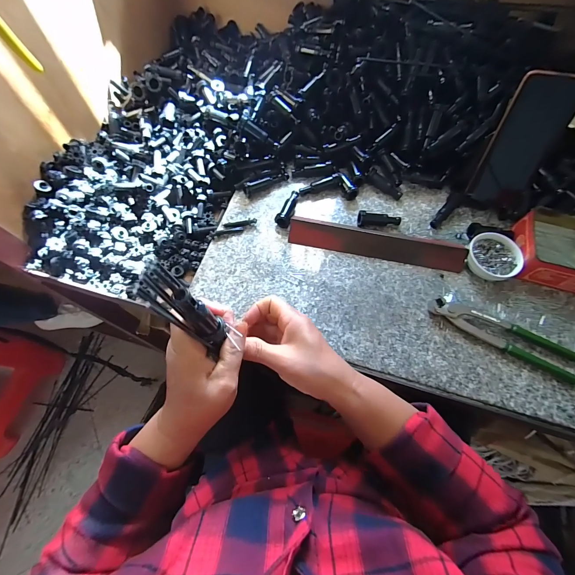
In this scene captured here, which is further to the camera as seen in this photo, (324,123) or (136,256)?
(324,123)

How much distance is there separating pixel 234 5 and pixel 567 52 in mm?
602

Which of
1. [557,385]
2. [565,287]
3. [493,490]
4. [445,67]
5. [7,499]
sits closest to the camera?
[493,490]

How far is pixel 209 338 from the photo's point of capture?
9.66 inches

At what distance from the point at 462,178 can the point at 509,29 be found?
8.61 inches

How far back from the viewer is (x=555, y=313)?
39.6 cm

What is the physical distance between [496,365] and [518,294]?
12.0cm

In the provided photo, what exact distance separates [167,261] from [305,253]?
211 millimetres

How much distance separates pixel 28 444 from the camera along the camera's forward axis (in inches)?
41.57

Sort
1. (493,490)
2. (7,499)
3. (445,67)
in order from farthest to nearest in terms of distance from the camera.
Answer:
(7,499) → (445,67) → (493,490)

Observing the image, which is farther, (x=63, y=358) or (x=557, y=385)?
(x=63, y=358)

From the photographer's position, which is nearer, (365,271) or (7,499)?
(365,271)

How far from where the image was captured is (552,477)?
64.0 cm

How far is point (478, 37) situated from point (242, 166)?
40.5 cm

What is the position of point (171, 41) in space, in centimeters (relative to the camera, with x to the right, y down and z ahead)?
(-24.0, -51.4, 62.6)

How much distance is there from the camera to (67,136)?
0.45m

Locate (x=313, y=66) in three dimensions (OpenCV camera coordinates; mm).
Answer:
(45, -363, 484)

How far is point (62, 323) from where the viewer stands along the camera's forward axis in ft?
3.55

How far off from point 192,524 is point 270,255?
319 mm

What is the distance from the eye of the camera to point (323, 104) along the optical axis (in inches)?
18.78

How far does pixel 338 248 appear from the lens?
43.6cm

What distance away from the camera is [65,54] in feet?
1.42

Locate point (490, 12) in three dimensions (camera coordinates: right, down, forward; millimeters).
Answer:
(318, -429, 453)
